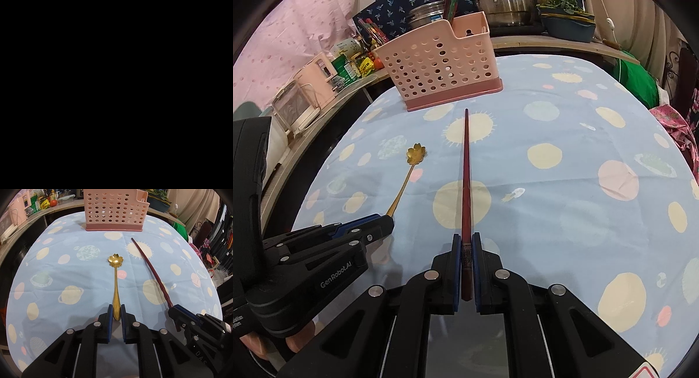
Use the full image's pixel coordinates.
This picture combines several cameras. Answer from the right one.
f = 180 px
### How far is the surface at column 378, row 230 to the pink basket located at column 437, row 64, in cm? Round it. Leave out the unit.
25

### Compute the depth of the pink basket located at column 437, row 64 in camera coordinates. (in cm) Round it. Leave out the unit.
22

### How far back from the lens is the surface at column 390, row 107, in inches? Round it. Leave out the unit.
14

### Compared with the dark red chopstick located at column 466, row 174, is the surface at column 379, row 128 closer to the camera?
no

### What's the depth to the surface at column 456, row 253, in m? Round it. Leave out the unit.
0.09

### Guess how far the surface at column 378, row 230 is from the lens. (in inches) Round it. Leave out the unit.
5

